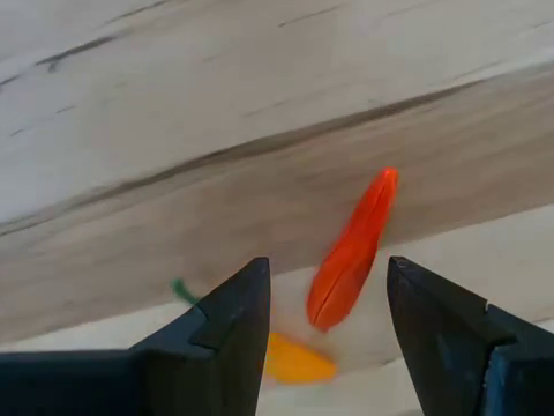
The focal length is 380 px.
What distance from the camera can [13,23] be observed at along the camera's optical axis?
85 millimetres

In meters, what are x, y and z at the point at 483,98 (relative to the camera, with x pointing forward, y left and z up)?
(0.094, -0.054, 0.029)

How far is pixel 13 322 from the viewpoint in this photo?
12.6 cm

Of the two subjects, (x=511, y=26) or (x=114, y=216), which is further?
(x=114, y=216)

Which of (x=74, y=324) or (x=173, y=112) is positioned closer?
(x=173, y=112)

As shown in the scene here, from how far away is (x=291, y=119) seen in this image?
0.314ft

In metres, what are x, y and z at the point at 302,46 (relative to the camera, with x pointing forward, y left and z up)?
(0.088, -0.006, 0.038)

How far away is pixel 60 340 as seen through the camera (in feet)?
0.429

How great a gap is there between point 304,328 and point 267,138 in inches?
2.77

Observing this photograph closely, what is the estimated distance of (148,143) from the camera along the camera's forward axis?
0.322ft

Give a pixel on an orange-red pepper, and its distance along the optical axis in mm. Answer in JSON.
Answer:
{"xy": [354, 245], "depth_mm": 107}

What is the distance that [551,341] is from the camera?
0.058 meters

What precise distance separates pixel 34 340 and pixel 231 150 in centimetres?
9.7

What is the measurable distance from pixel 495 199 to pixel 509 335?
0.199 feet

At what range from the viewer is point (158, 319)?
0.127m

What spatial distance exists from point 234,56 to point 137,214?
51mm

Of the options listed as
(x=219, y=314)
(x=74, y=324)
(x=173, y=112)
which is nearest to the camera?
(x=219, y=314)

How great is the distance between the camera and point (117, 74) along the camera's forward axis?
0.295 feet
